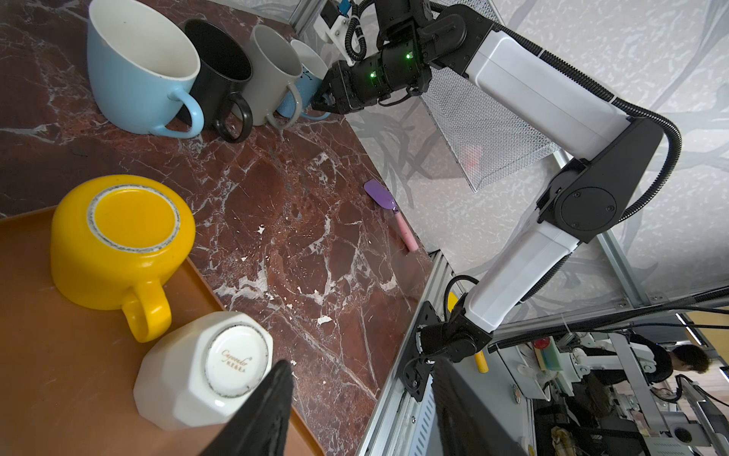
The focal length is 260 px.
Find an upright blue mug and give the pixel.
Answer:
[289, 103]

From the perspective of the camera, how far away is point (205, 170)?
0.35m

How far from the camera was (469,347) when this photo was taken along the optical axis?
1.465 feet

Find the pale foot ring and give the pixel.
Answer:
(91,220)

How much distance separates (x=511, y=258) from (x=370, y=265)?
252 mm

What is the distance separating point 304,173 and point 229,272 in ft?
0.75

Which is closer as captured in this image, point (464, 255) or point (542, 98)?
point (542, 98)

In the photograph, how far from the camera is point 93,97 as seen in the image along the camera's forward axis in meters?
0.29

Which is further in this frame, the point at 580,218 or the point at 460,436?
the point at 580,218

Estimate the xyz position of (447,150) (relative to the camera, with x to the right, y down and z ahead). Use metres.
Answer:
(0.223, -0.190, 0.679)

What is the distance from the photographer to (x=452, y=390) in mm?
75

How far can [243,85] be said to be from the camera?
33.0cm

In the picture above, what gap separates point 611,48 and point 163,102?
73.2 centimetres

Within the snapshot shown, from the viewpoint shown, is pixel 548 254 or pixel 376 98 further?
pixel 376 98

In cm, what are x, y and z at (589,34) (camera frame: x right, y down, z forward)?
(42.9, -34.2, 48.4)

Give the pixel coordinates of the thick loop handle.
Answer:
[145, 315]

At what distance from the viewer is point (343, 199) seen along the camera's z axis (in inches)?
21.27

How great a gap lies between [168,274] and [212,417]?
0.347 feet

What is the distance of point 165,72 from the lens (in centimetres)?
29.0

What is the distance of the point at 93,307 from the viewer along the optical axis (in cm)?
21.6
